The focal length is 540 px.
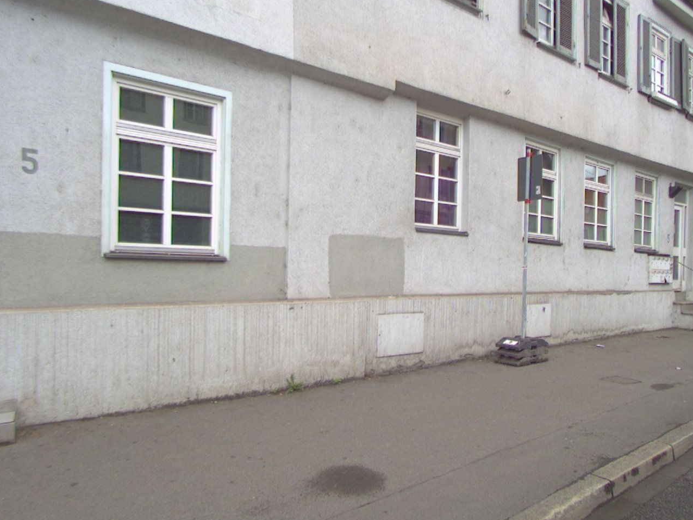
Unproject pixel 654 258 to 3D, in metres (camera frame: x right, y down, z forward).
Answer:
(6.80, -0.03, 11.59)

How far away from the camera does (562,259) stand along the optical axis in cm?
947

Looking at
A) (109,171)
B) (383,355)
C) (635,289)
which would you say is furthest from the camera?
(635,289)

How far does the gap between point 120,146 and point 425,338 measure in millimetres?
4296

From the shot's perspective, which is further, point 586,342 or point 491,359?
point 586,342

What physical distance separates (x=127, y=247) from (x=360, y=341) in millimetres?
2793

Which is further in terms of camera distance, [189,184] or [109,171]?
[189,184]

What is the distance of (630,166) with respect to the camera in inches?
435

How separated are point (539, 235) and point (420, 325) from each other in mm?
3344

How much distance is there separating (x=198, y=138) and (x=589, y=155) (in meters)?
7.70

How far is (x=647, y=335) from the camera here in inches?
409

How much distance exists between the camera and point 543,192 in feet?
25.6

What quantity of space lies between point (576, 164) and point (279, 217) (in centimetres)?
636

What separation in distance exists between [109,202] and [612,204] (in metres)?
9.51

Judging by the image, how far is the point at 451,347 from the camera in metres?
7.52

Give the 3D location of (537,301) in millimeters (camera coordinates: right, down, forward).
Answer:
(3180, 664, 8812)

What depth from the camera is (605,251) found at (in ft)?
34.2

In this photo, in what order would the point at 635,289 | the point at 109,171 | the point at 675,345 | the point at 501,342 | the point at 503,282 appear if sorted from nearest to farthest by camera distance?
the point at 109,171 < the point at 501,342 < the point at 503,282 < the point at 675,345 < the point at 635,289

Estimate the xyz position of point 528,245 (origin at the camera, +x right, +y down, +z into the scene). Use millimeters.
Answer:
(3030, -242, 8845)

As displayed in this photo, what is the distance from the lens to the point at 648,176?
11711 mm

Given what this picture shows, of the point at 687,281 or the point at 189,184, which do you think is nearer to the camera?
the point at 189,184

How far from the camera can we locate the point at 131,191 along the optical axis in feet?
17.1

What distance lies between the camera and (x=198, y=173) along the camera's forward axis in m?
5.56
